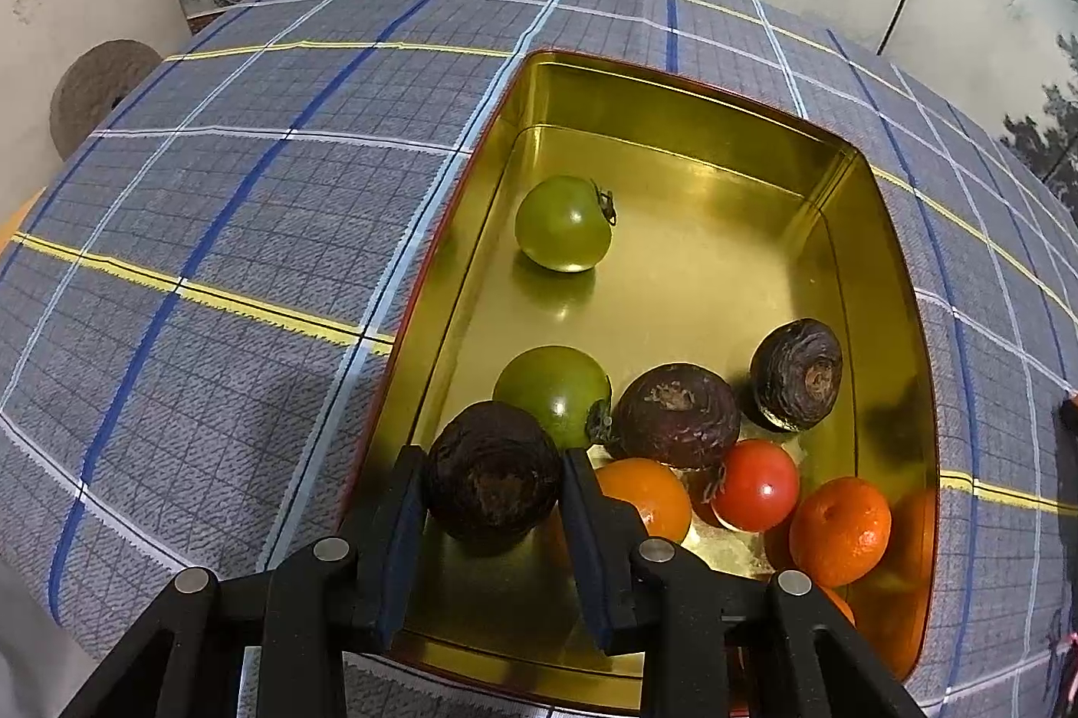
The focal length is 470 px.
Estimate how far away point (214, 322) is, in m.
0.178
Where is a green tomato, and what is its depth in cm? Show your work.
Position in the image: (558, 385)
Opposite edges: (515, 358), (607, 427)
Span in the image = sqrt((607 - 515)**2 + (427 - 358)**2) = 115 px
Real span ~ 3.4 cm
Distance from the camera = focal length * real span / span in the image = 470 * 3.4 / 115 = 13.9 cm
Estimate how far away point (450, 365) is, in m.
0.167
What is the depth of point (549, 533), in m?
0.141
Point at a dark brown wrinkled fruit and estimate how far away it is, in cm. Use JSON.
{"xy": [796, 363], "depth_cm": 13.7}
